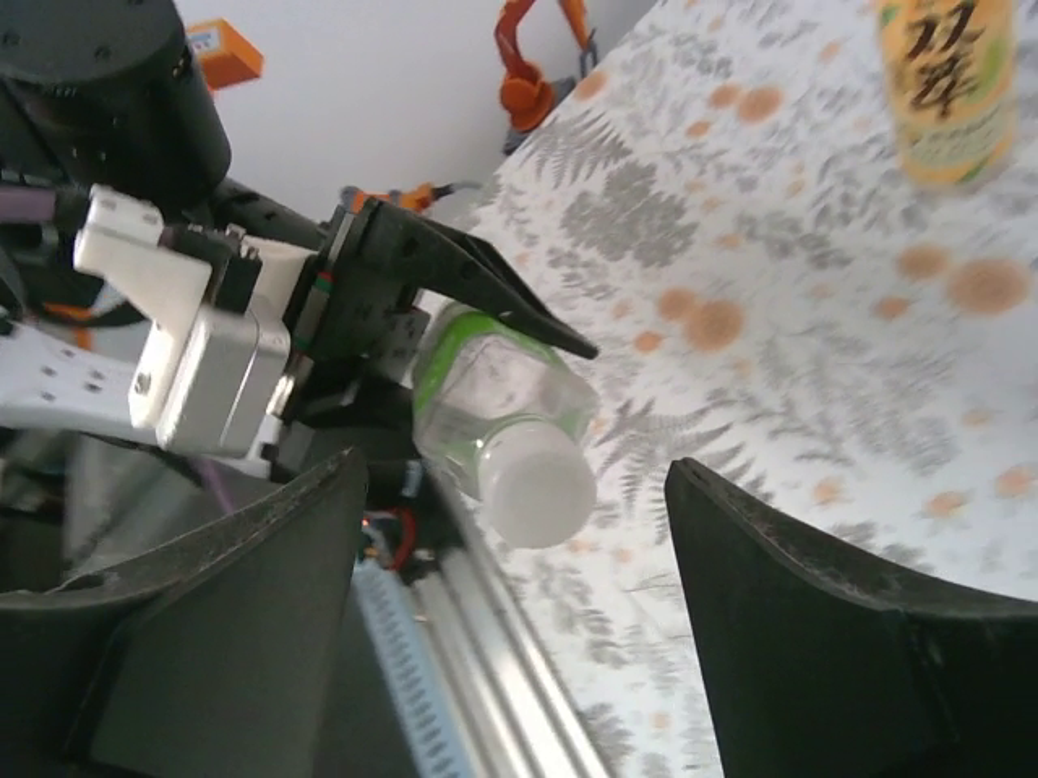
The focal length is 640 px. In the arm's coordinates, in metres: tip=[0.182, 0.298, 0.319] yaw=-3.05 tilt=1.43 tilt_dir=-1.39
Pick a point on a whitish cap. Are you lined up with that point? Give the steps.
Whitish cap: at (539, 487)
Spot straight below the gripper: (596, 518)
Error right in the picture: about -0.010 m
Error up in the picture: about 0.007 m
Picture right, in the arm's axes = (cos(yaw), sin(yaw)) = (cos(-3.05), sin(-3.05)) = (-0.996, -0.091)
Picture up, in the arm's axes = (-sin(yaw), cos(yaw)) = (0.091, -0.996)
Move = error right * picture right + error up * picture up = -0.010 * (-0.996, -0.091) + 0.007 * (0.091, -0.996) = (0.011, -0.006) m
Goal = tip + move = (0.182, 0.298) + (0.011, -0.006) = (0.193, 0.292) m
Length of the move = sqrt(0.011^2 + (-0.006)^2) = 0.013 m
Lined up (within 0.02 m)? 0.013 < 0.02, so yes
